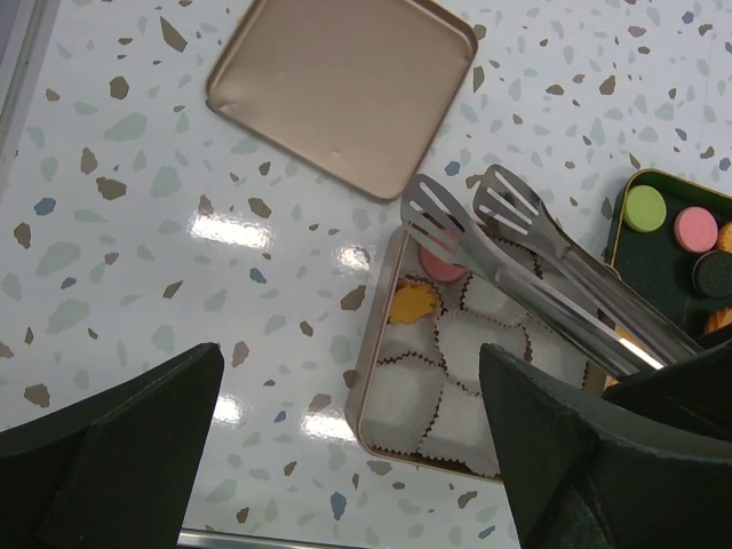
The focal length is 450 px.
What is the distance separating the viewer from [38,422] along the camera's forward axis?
0.083 m

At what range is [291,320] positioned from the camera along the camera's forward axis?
35.9 centimetres

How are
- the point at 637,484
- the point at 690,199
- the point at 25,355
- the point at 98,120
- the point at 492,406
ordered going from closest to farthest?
the point at 637,484, the point at 492,406, the point at 25,355, the point at 98,120, the point at 690,199

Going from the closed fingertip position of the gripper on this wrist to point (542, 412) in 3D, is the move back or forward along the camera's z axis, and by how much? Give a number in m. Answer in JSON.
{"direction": "back", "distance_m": 0.052}

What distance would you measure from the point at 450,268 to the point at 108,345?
0.885 feet

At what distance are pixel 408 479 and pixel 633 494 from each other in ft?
1.080

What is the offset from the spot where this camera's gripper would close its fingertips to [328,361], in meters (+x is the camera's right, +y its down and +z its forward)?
(-0.028, 0.043, 0.214)

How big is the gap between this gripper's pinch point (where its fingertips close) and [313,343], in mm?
218

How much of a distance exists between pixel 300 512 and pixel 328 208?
0.801 feet

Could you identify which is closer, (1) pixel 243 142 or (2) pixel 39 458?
(2) pixel 39 458

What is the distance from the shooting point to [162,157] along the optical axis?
1.154 ft

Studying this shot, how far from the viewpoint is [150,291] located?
342 mm

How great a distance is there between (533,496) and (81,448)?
0.306 ft

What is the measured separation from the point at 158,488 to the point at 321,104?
0.338 meters

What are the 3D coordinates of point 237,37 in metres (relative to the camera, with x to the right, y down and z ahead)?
(-0.113, -0.201, 0.369)

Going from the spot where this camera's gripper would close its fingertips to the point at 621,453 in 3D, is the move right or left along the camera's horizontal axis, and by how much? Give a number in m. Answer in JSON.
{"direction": "right", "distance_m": 0.046}

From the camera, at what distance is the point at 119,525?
8.7cm

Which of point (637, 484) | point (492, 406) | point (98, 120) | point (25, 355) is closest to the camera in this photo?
point (637, 484)

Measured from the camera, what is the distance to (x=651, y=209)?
1.361 feet

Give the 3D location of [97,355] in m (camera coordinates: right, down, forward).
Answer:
(-0.207, 0.058, 0.331)

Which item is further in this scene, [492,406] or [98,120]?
[98,120]

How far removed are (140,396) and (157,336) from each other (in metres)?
0.271

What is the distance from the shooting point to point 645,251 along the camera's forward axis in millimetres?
421

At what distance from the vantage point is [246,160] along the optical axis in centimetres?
36.3

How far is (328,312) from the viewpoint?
365 mm

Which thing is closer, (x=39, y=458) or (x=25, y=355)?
(x=39, y=458)

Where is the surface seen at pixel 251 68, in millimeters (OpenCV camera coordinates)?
(-102, -175, 369)
